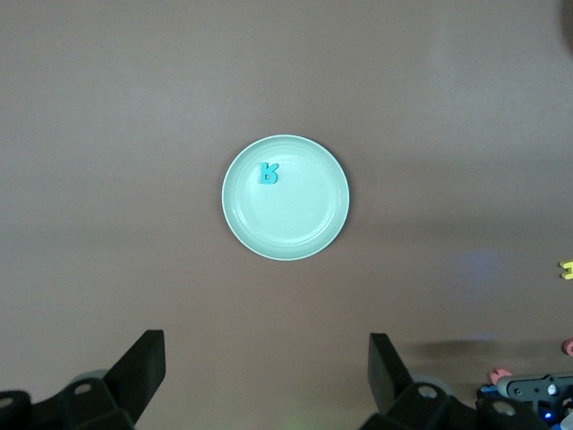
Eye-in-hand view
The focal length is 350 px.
Q1. How far across, left or right, is the mint green plate at (x=315, y=236) from the jaws? Measure in centimeters. Use a full sentence.
A1. For the fingers to line up with the mint green plate at (x=315, y=236), the hand should shift 5.3 cm right.

Q2. Along the approach vector, what's the offset from the TCP to the mint green plate at (x=315, y=236)? Measure in centimeters. Use a full sentence.
A2. Moving straight along its axis, the tool tip reaches the level of the mint green plate at (x=315, y=236) after 40.7 cm.

